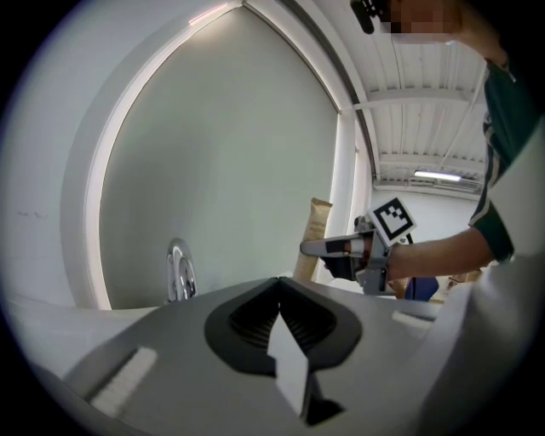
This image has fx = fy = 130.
Please report the distance between the lens and pixel (229, 205). (in cm) Round it.
49

Please report the distance between the lens and the wrapper at (318, 235). (in cm) Round it.
23

Please report the distance between the lens and pixel (334, 249). (in cm) Round it.
19

Please report the distance between the lens and pixel (336, 175). (in cm) Round it.
124

